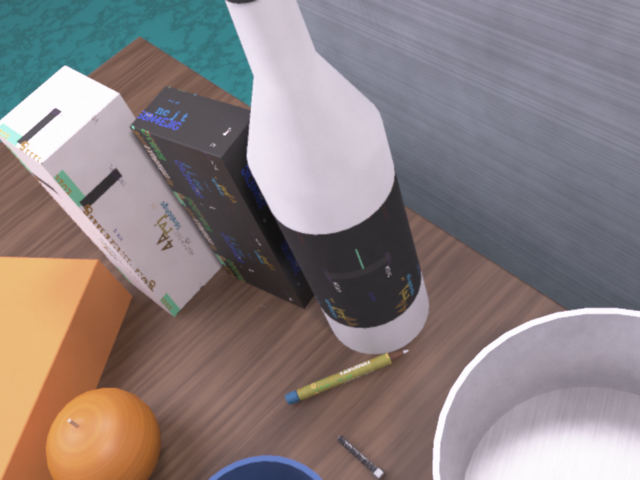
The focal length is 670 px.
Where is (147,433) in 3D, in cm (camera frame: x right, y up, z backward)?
(-11.6, -13.0, -44.6)

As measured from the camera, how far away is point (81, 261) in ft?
1.755

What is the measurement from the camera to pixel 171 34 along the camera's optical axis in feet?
6.403

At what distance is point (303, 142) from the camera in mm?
328

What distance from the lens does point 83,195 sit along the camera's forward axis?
435 millimetres

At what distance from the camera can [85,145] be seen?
0.420 metres

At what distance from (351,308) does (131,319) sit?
222 mm

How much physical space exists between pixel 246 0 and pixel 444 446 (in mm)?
241

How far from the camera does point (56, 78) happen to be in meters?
0.451

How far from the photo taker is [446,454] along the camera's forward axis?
0.361 metres

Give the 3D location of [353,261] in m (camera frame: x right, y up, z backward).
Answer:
(0.019, -0.013, -0.392)

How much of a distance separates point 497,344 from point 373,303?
0.091 m

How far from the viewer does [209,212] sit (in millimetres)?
469

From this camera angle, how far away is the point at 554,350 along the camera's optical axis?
39.4 centimetres

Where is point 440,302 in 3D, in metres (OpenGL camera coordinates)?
(0.089, -0.046, -0.498)

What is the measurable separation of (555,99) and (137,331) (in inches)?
15.45
